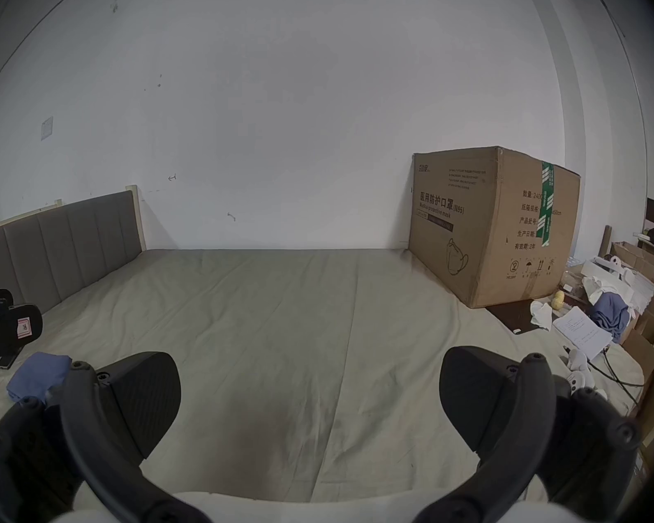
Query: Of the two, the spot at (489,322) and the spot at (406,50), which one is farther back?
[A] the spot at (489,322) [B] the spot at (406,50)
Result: B
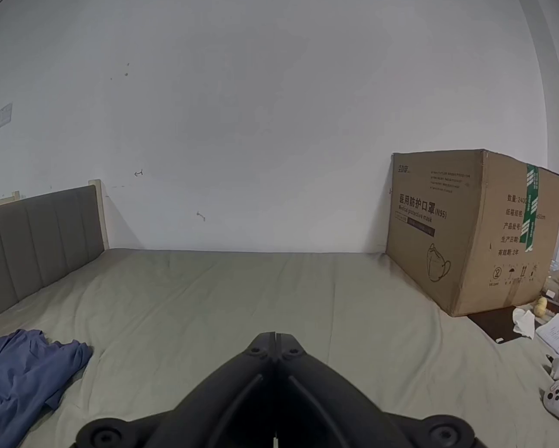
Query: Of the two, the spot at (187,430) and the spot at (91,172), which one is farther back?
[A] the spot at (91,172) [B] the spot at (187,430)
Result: A
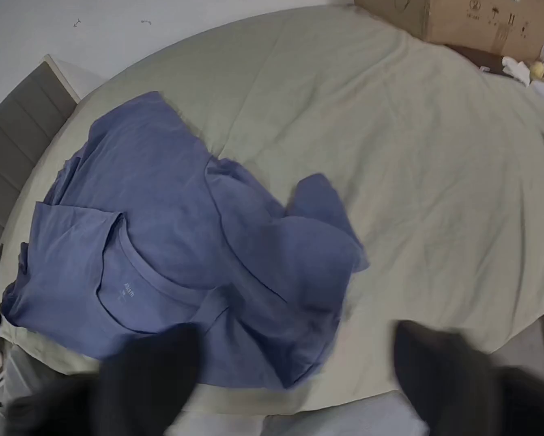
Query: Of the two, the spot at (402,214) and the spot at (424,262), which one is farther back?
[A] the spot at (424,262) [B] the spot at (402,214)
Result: B
